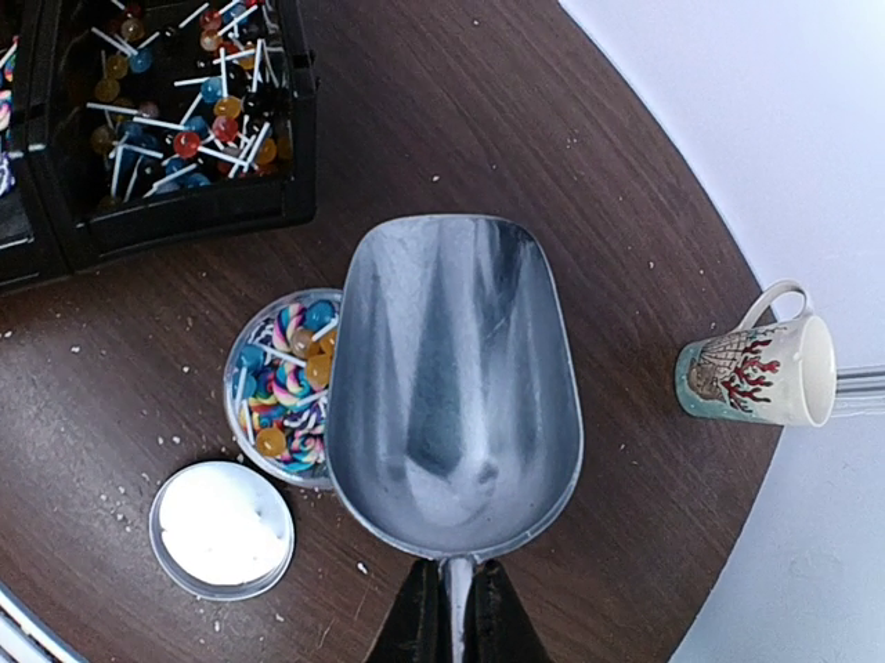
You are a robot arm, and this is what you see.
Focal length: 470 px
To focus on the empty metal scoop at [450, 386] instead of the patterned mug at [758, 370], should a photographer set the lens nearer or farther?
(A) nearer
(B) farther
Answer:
(A) nearer
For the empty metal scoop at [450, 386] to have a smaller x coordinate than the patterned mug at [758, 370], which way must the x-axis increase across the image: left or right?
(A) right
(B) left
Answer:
(A) right
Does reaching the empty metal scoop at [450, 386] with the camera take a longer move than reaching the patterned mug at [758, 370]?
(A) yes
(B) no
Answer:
(B) no
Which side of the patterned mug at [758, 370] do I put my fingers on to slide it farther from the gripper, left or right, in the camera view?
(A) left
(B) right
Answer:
(A) left
